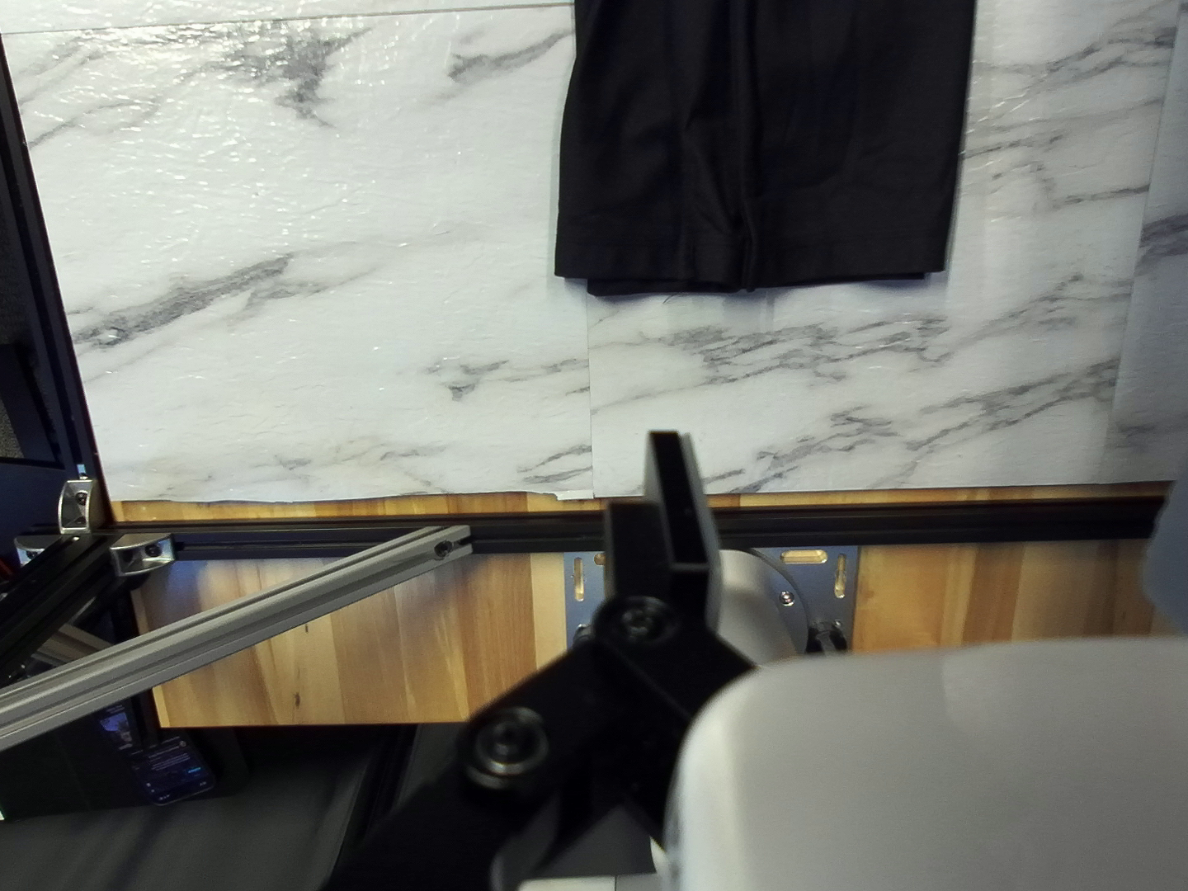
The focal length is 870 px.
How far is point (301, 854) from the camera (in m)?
0.977
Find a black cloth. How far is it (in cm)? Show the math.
Location: (762, 119)
Edge pixels: (562, 147), (959, 147)
Span in pixels = 959 − 562 = 397 px
True span ≈ 20.8 cm
Depth = focal length × true span ÷ span in pixels = 870 × 20.8 ÷ 397 = 45.6 cm
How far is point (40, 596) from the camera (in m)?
0.480
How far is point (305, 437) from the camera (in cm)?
53.4
